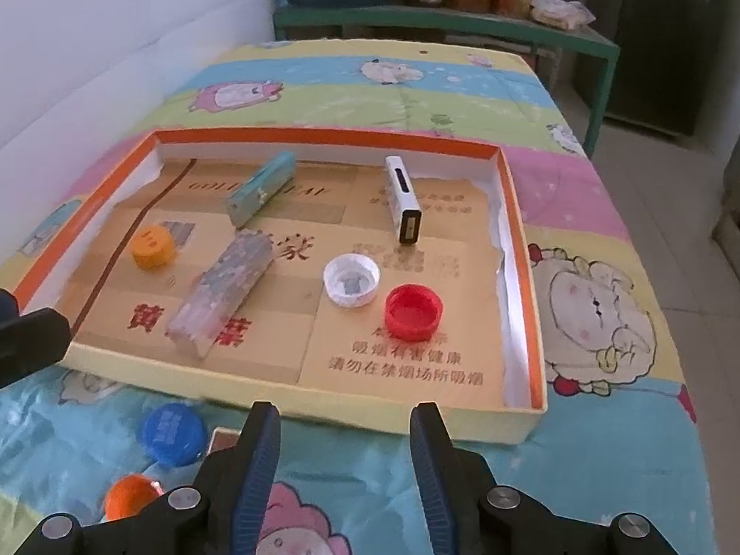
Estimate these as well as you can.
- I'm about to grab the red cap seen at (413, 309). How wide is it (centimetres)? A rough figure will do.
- 3 centimetres
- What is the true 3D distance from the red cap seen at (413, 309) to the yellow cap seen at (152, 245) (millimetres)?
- 167 millimetres
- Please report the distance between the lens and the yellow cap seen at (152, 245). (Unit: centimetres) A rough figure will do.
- 26 centimetres
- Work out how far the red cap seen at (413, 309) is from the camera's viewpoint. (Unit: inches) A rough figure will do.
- 9 inches
